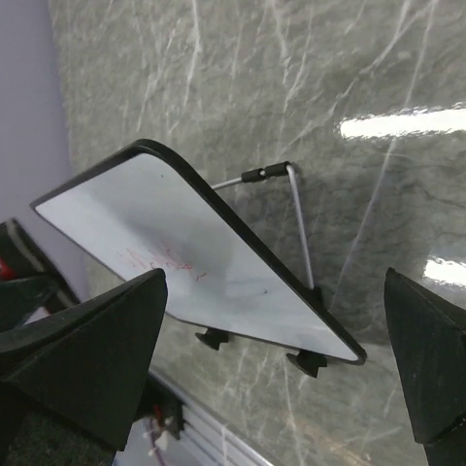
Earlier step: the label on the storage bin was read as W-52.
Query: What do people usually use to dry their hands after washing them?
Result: A towel
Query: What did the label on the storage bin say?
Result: The storage bin's label said W-52.
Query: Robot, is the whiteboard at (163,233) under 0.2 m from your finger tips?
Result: Yes
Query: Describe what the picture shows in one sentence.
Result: A small whiteboard with a black frame and faint red marks stands on a grey marble-patterned surface, with dark gripper fingers at the left and right edges.
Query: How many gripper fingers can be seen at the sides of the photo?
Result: Two
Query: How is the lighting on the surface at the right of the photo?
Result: Bright light reflects off the shiny surface in white patches.
